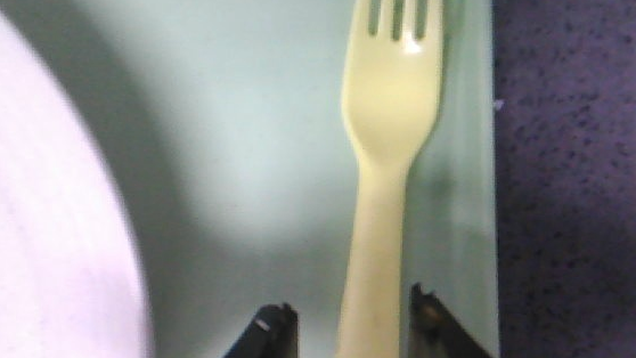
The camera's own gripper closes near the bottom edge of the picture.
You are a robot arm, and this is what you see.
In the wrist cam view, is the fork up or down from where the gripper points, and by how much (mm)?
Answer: up: 45
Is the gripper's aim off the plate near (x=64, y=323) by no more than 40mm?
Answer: nope
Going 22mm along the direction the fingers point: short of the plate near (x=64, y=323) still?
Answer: yep
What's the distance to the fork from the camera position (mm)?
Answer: 147
